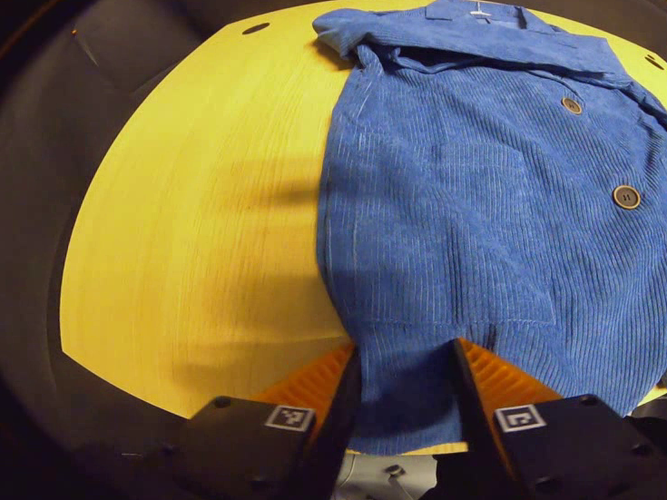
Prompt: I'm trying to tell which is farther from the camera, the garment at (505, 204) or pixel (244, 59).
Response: pixel (244, 59)

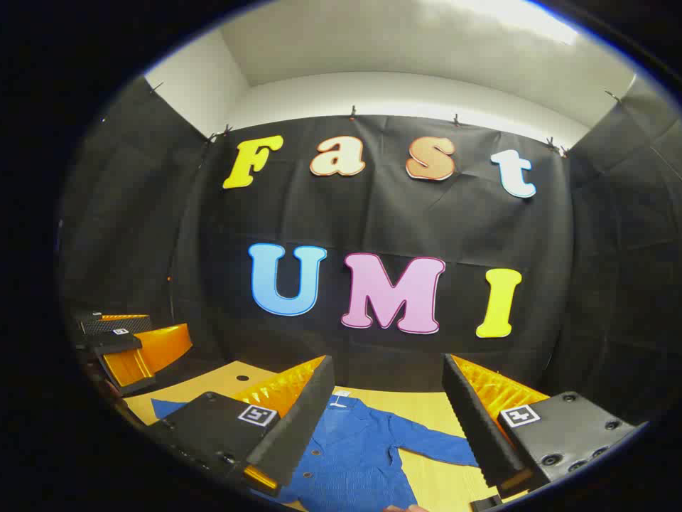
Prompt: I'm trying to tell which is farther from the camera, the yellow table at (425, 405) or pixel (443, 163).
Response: pixel (443, 163)

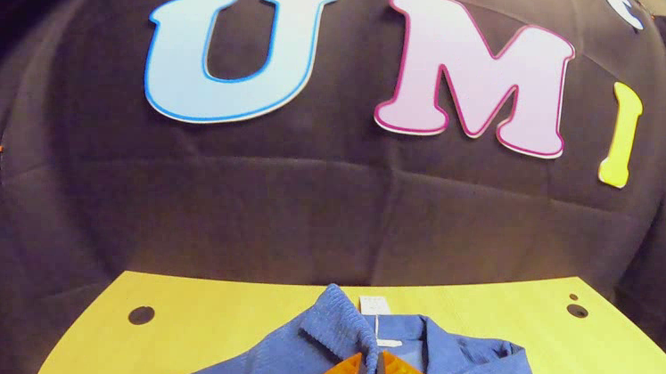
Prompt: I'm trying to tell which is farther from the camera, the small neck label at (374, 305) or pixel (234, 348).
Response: the small neck label at (374, 305)

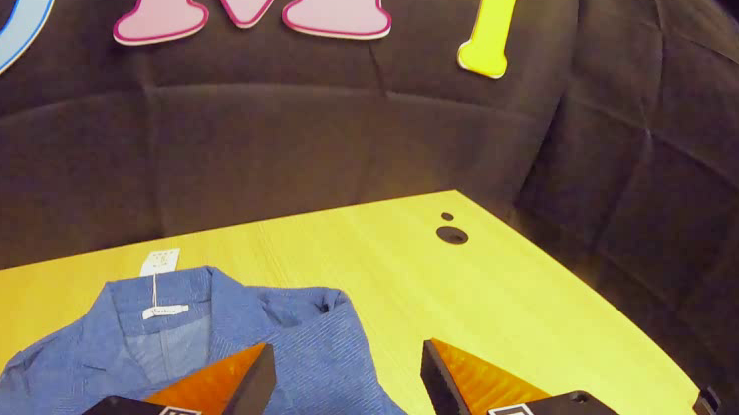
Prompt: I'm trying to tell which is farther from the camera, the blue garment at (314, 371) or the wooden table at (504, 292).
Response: the wooden table

